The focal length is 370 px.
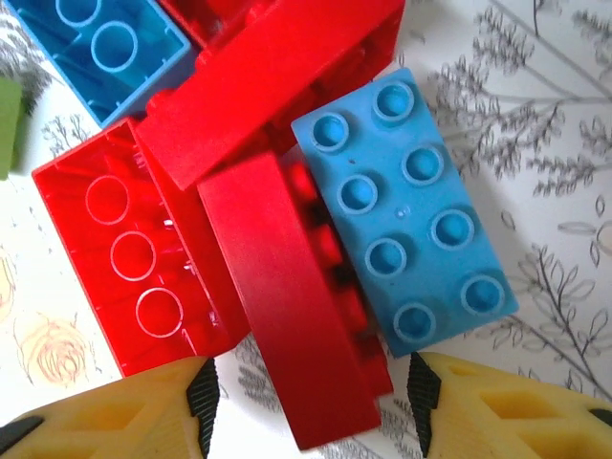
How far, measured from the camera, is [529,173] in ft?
0.337

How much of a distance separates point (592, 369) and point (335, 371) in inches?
2.93

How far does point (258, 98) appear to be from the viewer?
0.268 feet

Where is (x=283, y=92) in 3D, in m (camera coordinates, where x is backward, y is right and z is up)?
(-0.081, -0.006, 0.030)

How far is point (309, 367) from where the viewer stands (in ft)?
0.272

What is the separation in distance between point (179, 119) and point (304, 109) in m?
0.030

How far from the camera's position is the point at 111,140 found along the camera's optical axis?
0.095 meters

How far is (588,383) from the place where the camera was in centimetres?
10.1

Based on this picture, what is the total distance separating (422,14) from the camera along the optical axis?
0.106 meters

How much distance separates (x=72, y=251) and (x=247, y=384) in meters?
0.063

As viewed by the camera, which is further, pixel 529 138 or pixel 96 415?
pixel 529 138

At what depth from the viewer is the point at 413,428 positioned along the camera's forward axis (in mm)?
108

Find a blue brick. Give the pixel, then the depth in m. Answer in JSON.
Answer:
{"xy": [406, 215], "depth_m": 0.087}

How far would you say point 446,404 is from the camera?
0.071m

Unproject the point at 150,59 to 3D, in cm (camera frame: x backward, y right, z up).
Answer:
(-10.0, -4.3, 4.6)

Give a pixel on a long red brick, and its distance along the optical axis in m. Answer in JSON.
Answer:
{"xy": [287, 316], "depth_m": 0.083}

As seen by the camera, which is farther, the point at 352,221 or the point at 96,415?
the point at 352,221

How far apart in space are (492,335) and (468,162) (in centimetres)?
4.9

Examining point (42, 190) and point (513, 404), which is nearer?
point (513, 404)
